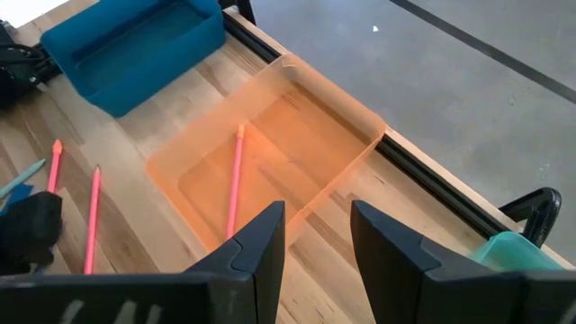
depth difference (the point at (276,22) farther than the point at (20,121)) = 139 cm
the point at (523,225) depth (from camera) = 35 cm
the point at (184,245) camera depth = 38 cm
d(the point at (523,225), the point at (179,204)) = 42 cm
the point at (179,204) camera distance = 37 cm
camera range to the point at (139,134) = 46 cm
